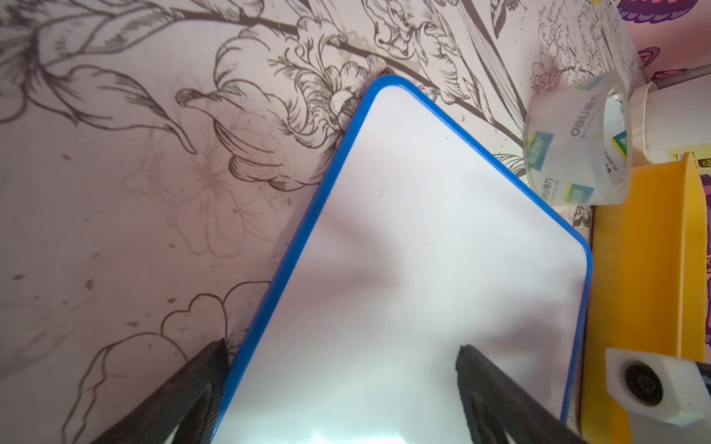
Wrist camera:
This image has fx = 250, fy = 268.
So if I just push forward from here, do I pass within 4 cm of the blue-framed whiteboard @ (433, 259)? Format: JSON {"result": false}
How much further along its pointing direction must the tool tip go to reach the level of the tape roll @ (576, 153)? [centimeters] Format: JSON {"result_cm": 13.0}
left or right of the gripper, the tape roll @ (576, 153)? Format: JSON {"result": "right"}
In the image seen by the wrist camera, must the arm shift upward or downward to aim at the tape roll @ (576, 153)? Format: JSON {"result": "up"}
How far does the TCP still need to travel forward to reach the level of the blue-framed whiteboard @ (433, 259)? [centimeters] Format: JSON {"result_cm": 5.8}
